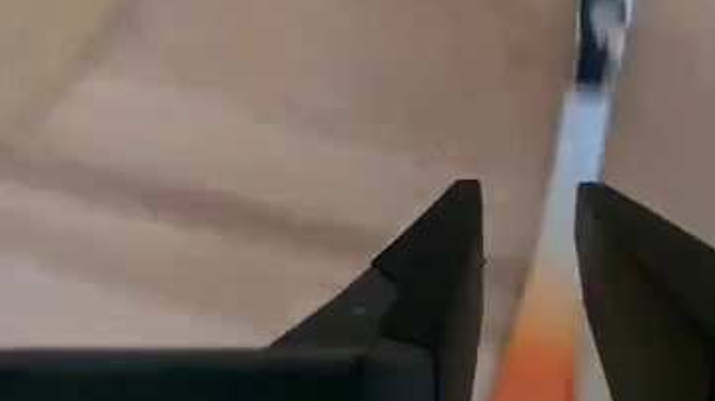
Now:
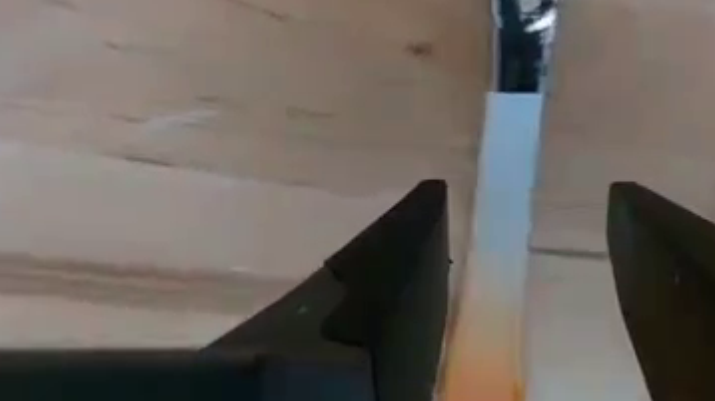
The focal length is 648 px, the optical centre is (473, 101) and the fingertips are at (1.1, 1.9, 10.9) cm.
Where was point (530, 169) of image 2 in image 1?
[596, 167]
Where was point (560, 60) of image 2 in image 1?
[629, 78]
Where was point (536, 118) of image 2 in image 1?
[602, 124]
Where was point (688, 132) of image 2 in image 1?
out of view
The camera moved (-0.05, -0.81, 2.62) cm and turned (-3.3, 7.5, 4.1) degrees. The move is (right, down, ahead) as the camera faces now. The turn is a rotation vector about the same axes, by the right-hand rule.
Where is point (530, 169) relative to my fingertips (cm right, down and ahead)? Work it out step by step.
Same point in image 1: (596, 167)
Lens distortion: small
Corrected for the turn = (596, 167) rotated by (3.3, -7.5, -4.1) degrees = (512, 123)
Disparity in y = 123 - 169 = -46 px
Pixels from centre = 123 - 101 = 22 px
Depth = (focal length * move down - pixels from centre * move ahead) / disparity = (648 * (-0.81) - 22 * 2.62) / (-46) = (-524.88 - 57.64) / (-46) = -582.52 / (-46) = 12.7 cm
Right of the camera = (x - centre x) * depth / focal length = (530 - 473) * 12.7 / 648 = 1.1 cm
Down from the camera = (y - centre y) * depth / focal length = (169 - 101) * 12.7 / 648 = 1.3 cm
Offset = (right, down, depth) - fingertips = (1.1, 1.3, 12.7) - (1.1, 1.9, 10.9) = (0.0, -0.6, 1.8) cm
Between the fingers? no
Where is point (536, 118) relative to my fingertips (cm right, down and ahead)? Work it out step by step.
Same point in image 1: (602, 124)
Lens distortion: small
Corrected for the turn = (602, 124) rotated by (3.3, -7.5, -4.1) degrees = (516, 80)
Disparity in y = 80 - 118 = -38 px
Pixels from centre = 80 - 101 = -21 px
Depth = (focal length * move down - pixels from centre * move ahead) / disparity = (648 * (-0.81) - (-21) * 2.62) / (-38) = (-524.88 - (-55.02)) / (-38) = -469.86 / (-38) = 12.4 cm
Right of the camera = (x - centre x) * depth / focal length = (536 - 473) * 12.4 / 648 = 1.2 cm
Down from the camera = (y - centre y) * depth / focal length = (118 - 101) * 12.4 / 648 = 0.3 cm
Offset = (right, down, depth) - fingertips = (1.2, 0.3, 12.4) - (1.1, 1.9, 10.9) = (0.1, -1.6, 1.5) cm
Between the fingers? no
